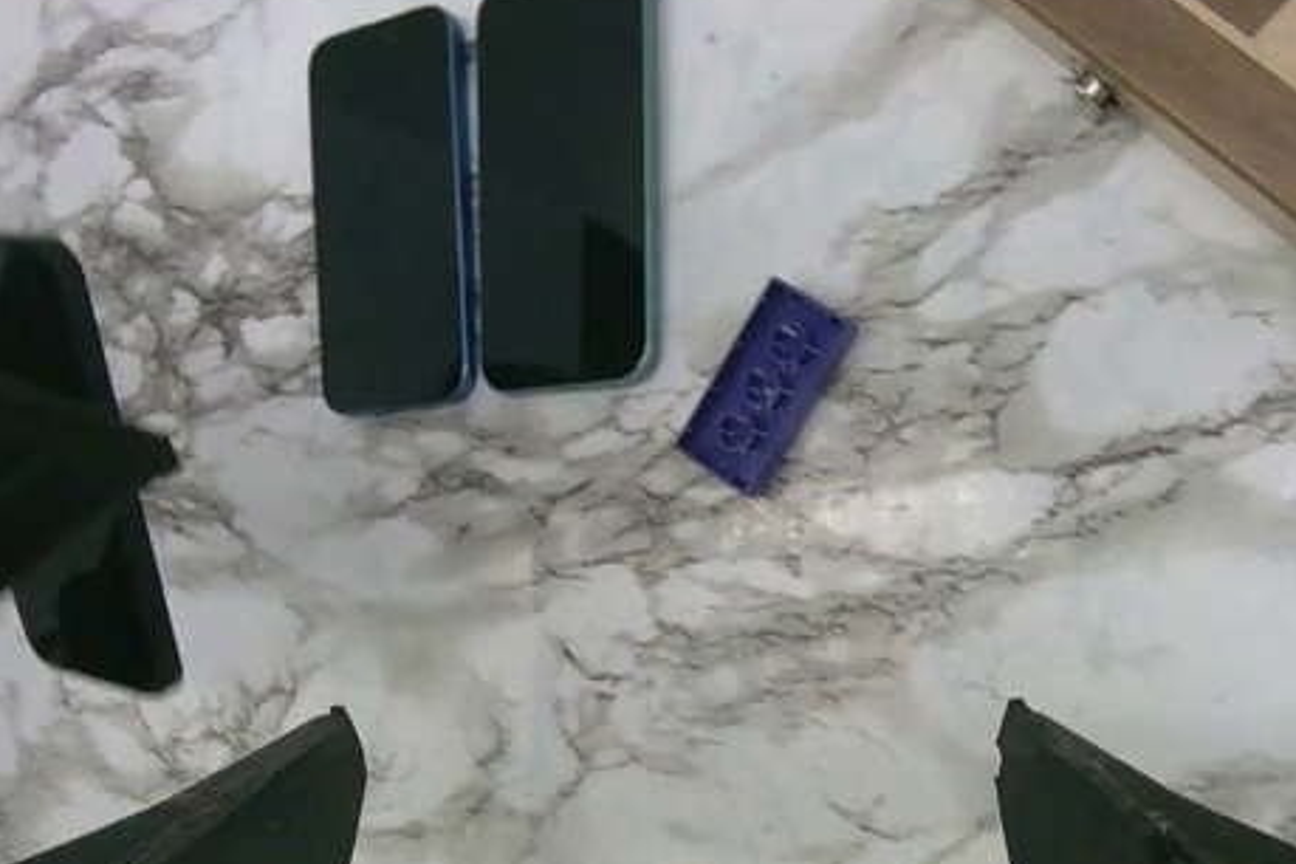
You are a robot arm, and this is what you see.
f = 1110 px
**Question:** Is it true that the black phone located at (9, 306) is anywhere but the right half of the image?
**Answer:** Yes.

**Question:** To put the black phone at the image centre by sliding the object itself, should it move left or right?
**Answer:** Right.

